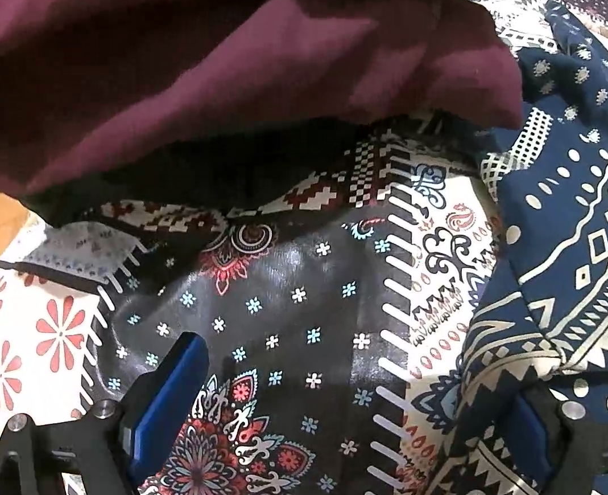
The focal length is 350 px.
In camera coordinates, the spot at [516, 208] has a depth of 12.2 centimeters.
The range from the camera to the spot at [84, 141] is 8.5 centimeters.
As the crow flies, the spot at [332, 183] to the spot at [351, 196] is 1.4 centimeters.
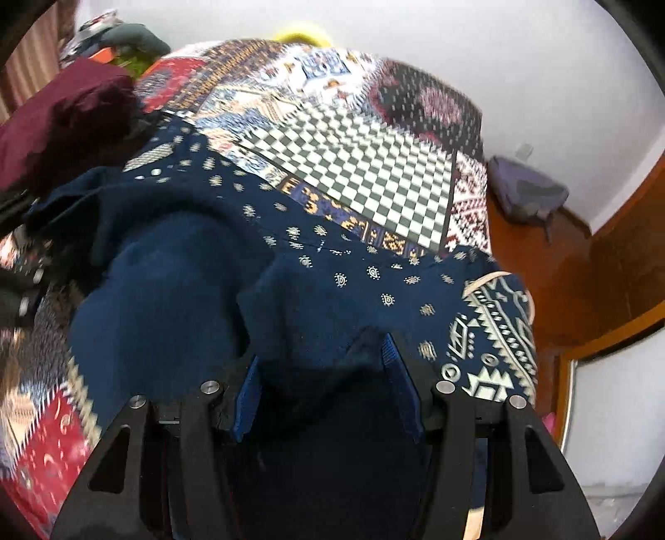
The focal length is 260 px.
In camera coordinates, the spot at [392, 367] has a depth of 9.8 centimeters.
The range from the camera to the spot at [325, 111] is 34.7 centimeters.
As the crow flies, the spot at [309, 411] to the spot at [497, 359] is 12.5 centimeters.
